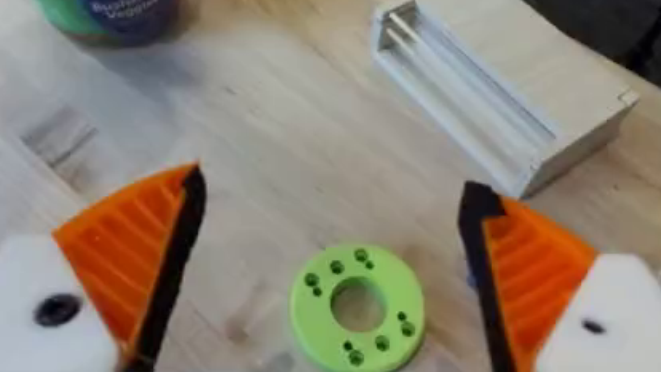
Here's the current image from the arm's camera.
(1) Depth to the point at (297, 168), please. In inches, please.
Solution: approx. 17.8in
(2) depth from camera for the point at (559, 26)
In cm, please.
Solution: approx. 177.8cm
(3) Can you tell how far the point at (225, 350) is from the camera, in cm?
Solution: approx. 38.2cm
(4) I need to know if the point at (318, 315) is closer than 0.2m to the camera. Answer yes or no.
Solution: no
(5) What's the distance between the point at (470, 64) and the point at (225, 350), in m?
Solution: approx. 0.281m
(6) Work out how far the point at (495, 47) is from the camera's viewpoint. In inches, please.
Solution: approx. 18.0in
